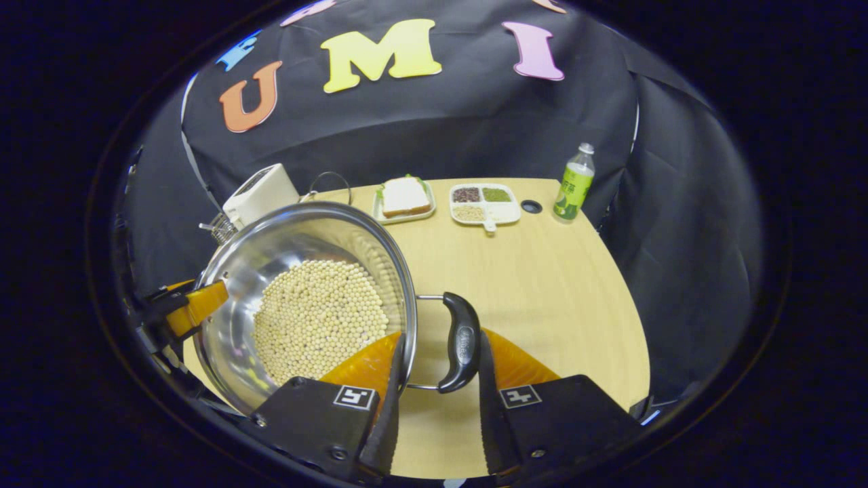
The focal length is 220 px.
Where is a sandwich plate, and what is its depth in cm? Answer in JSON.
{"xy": [402, 219], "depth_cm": 48.2}
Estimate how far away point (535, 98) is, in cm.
46.9
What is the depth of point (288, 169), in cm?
61.6
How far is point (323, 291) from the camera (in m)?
0.23
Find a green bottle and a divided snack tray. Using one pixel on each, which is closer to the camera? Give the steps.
Green bottle: at (580, 165), depth ≈ 33.4 cm
Divided snack tray: at (502, 212), depth ≈ 47.3 cm
Depths: 33.4 < 47.3
Answer: green bottle
